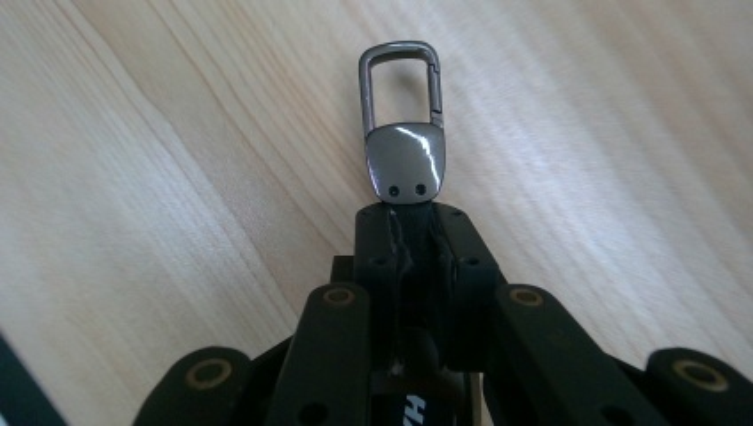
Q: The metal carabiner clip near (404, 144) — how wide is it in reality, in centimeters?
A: About 1.8 centimeters
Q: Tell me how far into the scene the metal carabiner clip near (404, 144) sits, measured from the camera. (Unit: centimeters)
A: About 8.6 centimeters
